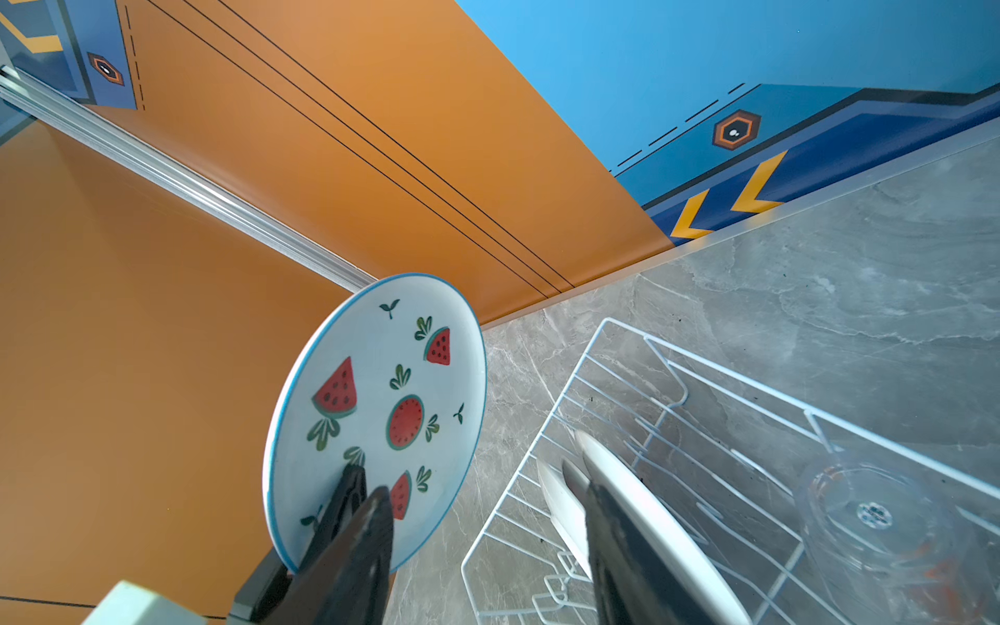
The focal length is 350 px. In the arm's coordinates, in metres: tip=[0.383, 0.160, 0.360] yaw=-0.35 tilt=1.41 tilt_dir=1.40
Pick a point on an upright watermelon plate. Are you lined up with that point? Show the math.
Upright watermelon plate: at (373, 412)
Going straight down, the gripper lands: below the picture
Error right in the picture ≈ -0.137 m
Error up in the picture ≈ 0.102 m
Picture right, in the arm's axes = (cos(yaw), sin(yaw)) = (cos(-0.35), sin(-0.35)) = (0.939, -0.343)
Picture up, in the arm's axes = (-sin(yaw), cos(yaw)) = (0.343, 0.939)
Move = error right * picture right + error up * picture up = -0.137 * (0.939, -0.343) + 0.102 * (0.343, 0.939) = (-0.094, 0.143) m
Target = tip + move = (0.383, 0.160) + (-0.094, 0.143) = (0.289, 0.303) m
Length of the move = sqrt((-0.094)^2 + 0.143^2) = 0.171 m
Lined up (within 0.02 m)? 0.171 >= 0.02, so no
